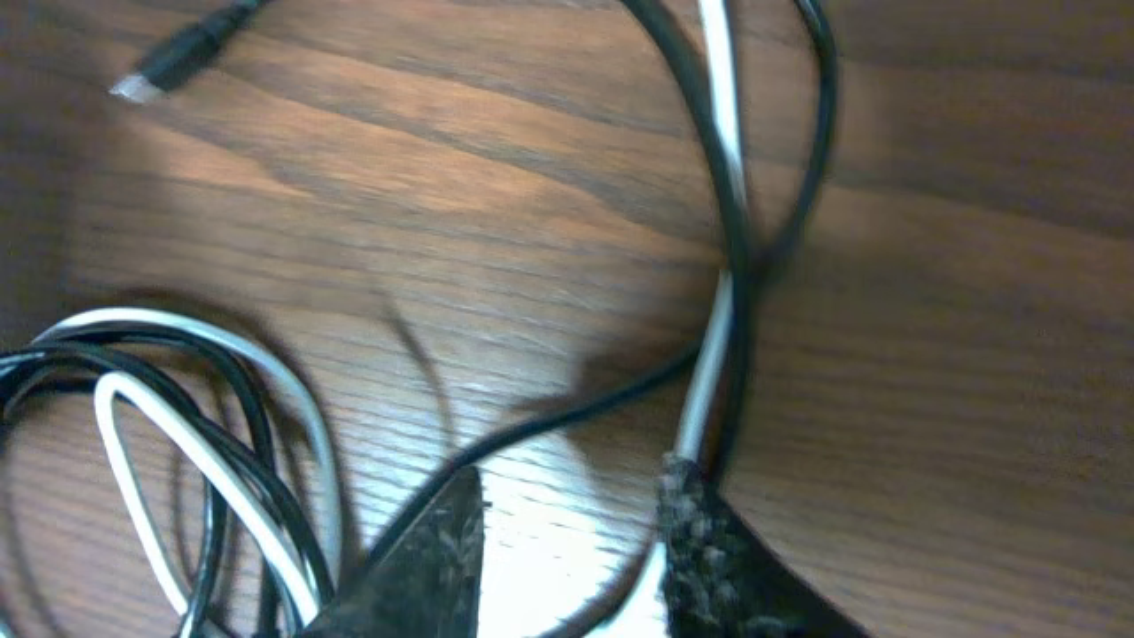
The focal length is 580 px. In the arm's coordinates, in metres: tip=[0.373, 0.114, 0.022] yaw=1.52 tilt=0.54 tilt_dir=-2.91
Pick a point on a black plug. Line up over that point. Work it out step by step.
Black plug: at (174, 61)
Going straight down, the gripper lands at: (585, 488)
Gap right in the image ≈ -0.107 m
Gap up in the image ≈ 0.105 m
Image right, in the arm's axes = (cos(yaw), sin(yaw)) = (cos(1.52), sin(1.52)) = (0.051, 0.999)
Image up, in the arm's axes = (-sin(yaw), cos(yaw)) = (-0.999, 0.051)
Move = gap right × image right + gap up × image up = -0.107 × (0.051, 0.999) + 0.105 × (-0.999, 0.051) = (-0.110, -0.102) m
Target = tip + move = (0.373, 0.114) + (-0.110, -0.102) = (0.263, 0.012) m
Distance to move = √((-0.110)² + (-0.102)²) = 0.150 m
Lined up before the move (within 0.02 m)? 0.150 ≥ 0.02, so no
